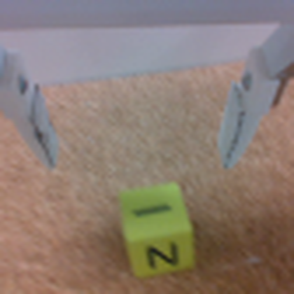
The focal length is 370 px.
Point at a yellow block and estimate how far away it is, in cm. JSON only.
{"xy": [159, 229], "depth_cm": 18.9}
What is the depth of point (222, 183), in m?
0.254
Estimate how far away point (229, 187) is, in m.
0.251
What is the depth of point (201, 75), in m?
0.350
